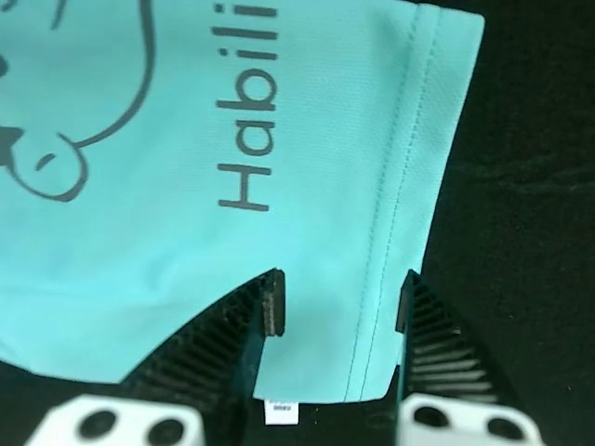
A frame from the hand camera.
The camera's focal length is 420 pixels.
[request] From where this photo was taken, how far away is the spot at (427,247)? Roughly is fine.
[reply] That's 17 centimeters.
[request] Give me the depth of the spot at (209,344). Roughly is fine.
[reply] Around 10 centimeters.
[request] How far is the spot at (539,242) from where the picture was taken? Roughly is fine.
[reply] Around 16 centimeters.
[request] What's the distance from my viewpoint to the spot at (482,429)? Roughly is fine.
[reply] Somewhere near 7 centimeters.
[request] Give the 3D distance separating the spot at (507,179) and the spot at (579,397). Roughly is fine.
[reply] Best guess: 11 centimeters.
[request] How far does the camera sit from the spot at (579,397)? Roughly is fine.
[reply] Around 19 centimeters.
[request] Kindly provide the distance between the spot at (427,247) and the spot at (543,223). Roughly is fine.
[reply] Estimated: 4 centimeters.
